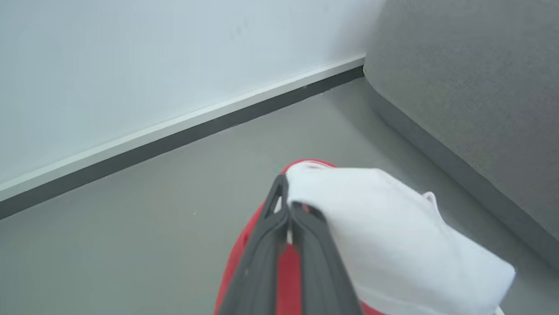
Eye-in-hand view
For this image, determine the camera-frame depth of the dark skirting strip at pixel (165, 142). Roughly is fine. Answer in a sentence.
The estimated depth of the dark skirting strip at pixel (165, 142) from the camera is 508 millimeters.
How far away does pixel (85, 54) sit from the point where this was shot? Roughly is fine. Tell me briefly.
From the lens, pixel (85, 54) is about 347 millimeters away.
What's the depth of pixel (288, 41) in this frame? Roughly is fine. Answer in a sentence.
The estimated depth of pixel (288, 41) from the camera is 504 millimeters.
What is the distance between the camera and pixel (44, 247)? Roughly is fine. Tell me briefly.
Looking through the camera, pixel (44, 247) is about 388 millimeters away.
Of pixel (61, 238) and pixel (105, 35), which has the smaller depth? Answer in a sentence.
Weighing pixel (61, 238) against pixel (105, 35) for camera distance, the nearer is pixel (105, 35).
